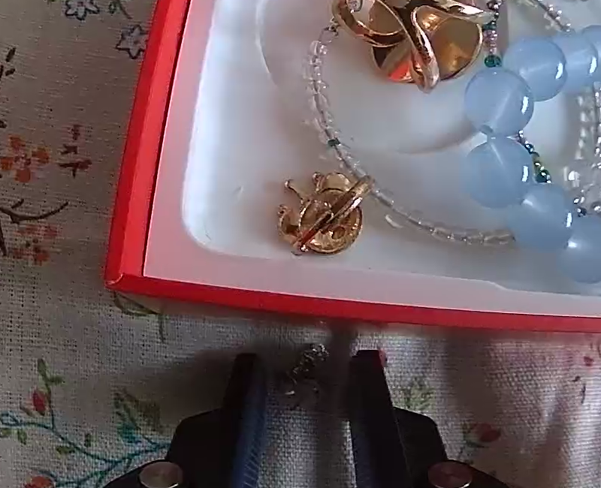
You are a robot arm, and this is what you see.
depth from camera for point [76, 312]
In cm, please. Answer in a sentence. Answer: Seen from the camera, point [76, 312] lies at a depth of 11.2 centimetres.
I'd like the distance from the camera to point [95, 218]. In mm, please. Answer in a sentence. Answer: Point [95, 218] sits 116 millimetres from the camera.
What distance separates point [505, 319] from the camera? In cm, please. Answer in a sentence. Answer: The z-distance from the camera to point [505, 319] is 7.3 centimetres.
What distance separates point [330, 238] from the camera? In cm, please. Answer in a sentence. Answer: The distance between the lens and point [330, 238] is 8.8 centimetres.
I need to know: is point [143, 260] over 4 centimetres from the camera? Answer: Yes
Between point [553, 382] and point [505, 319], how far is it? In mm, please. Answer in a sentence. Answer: A straight line from point [505, 319] to point [553, 382] would be 67 millimetres long.
